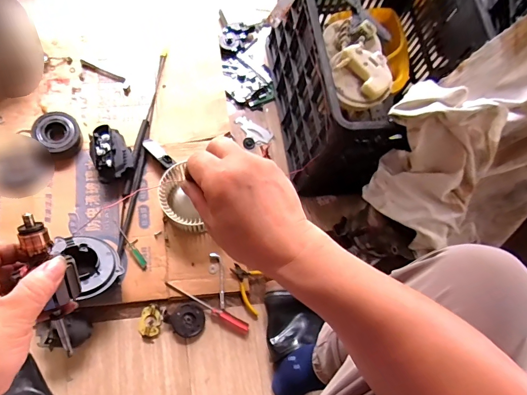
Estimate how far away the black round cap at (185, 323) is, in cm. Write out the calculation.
Opposite edges: (165, 321), (205, 321)
Real span across the line of sight ~ 8.6 cm
Apparent span = 205 - 165 = 40 px
Focal length ~ 360 px
Depth = focal length * real span / apparent span = 360 * 8.6 / 40 = 77.4 cm
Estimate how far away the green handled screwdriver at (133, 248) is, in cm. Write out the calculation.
Opposite edges: (119, 229), (146, 269)
Real span across the line of sight ~ 10.3 cm
Apparent span = sqrt((146 - 119)**2 + (269 - 229)**2) = 48 px
Depth = focal length * real span / apparent span = 360 * 10.3 / 48 = 77.3 cm
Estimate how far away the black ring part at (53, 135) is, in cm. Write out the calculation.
Opposite edges: (31, 135), (82, 135)
Real span across the line of sight ~ 11.5 cm
Apparent span = 82 - 31 = 51 px
Depth = focal length * real span / apparent span = 360 * 11.5 / 51 = 81.2 cm
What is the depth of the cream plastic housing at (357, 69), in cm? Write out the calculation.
Opposite edges: (343, 18), (368, 109)
Real span across the line of sight ~ 17.5 cm
Apparent span = sqrt((368 - 343)**2 + (109 - 18)**2) = 94 px
Depth = focal length * real span / apparent span = 360 * 17.5 / 94 = 67.0 cm
